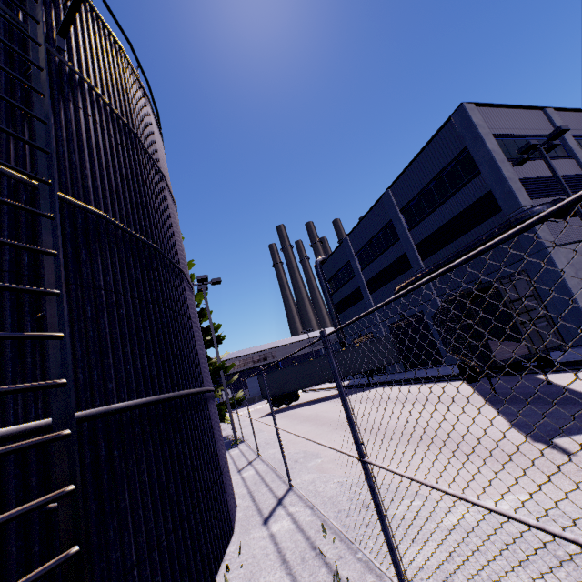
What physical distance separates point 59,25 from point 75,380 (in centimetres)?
674

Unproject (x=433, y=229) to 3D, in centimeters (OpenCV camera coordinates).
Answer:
(1056, -455, 2159)

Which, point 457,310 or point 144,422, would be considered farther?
point 457,310

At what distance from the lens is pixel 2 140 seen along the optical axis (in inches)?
148

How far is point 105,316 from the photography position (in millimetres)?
4254

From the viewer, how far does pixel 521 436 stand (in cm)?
678

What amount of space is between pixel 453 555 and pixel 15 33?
32.1 ft

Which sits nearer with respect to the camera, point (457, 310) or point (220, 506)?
point (220, 506)

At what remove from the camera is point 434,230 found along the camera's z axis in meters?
21.5

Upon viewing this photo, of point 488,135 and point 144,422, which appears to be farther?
point 488,135

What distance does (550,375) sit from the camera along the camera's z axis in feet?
37.2

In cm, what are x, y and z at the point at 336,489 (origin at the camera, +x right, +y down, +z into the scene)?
(105, 456, 668)

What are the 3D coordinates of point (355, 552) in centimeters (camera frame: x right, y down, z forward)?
(96, 390, 434)

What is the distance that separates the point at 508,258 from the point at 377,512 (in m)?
18.5

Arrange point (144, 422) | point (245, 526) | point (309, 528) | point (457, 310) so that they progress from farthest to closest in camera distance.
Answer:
point (457, 310) > point (245, 526) > point (309, 528) > point (144, 422)

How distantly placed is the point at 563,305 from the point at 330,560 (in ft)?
56.6

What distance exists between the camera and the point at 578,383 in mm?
9359

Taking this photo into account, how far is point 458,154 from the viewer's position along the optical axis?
18.7m

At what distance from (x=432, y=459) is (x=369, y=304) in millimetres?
23999

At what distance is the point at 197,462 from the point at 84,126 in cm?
638

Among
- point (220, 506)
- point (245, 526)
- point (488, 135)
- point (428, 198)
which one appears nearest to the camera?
point (220, 506)

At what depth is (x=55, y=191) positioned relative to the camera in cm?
371

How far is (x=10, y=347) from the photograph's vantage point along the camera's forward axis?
10.0ft
